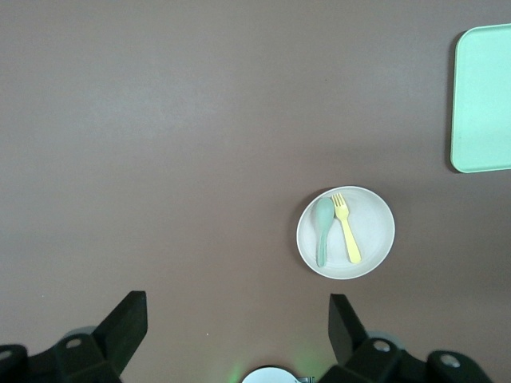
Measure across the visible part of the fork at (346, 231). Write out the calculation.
True size ≈ 15.6 cm
Edges: (337, 193), (355, 263)
Apparent size = √((355 - 337)² + (263 - 193)²) = 72 px
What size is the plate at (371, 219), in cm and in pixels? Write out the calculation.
True size ≈ 19.8 cm
Edges: (311, 267), (380, 198)
Apparent size = √((380 - 311)² + (267 - 198)²) = 98 px
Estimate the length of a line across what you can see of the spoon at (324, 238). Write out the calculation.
True size ≈ 14.4 cm
Edges: (324, 198), (324, 265)
Apparent size = 265 - 198 = 67 px
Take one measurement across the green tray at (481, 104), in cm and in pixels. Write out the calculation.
True size ≈ 26.6 cm
Edges: (481, 27), (481, 171)
Apparent size = 171 - 27 = 144 px
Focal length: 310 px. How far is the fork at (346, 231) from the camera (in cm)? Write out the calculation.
Depth = focal length × true size / apparent size = 310 × 15.6 / 72 = 67.2 cm
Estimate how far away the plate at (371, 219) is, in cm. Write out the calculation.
Depth = focal length × true size / apparent size = 310 × 19.8 / 98 = 62.6 cm
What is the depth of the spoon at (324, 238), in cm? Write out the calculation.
Depth = focal length × true size / apparent size = 310 × 14.4 / 67 = 66.6 cm
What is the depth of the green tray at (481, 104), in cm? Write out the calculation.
Depth = focal length × true size / apparent size = 310 × 26.6 / 144 = 57.3 cm
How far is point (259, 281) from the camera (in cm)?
66.6
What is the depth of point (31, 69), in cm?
56.8
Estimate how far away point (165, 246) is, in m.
0.646
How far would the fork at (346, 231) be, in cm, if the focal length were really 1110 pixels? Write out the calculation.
Depth = focal length × true size / apparent size = 1110 × 15.6 / 72 = 240.5 cm
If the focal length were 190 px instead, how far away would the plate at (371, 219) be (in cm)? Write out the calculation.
Depth = focal length × true size / apparent size = 190 × 19.8 / 98 = 38.4 cm
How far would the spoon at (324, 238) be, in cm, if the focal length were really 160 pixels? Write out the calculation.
Depth = focal length × true size / apparent size = 160 × 14.4 / 67 = 34.4 cm
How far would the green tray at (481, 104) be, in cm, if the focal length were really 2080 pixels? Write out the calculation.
Depth = focal length × true size / apparent size = 2080 × 26.6 / 144 = 384.2 cm
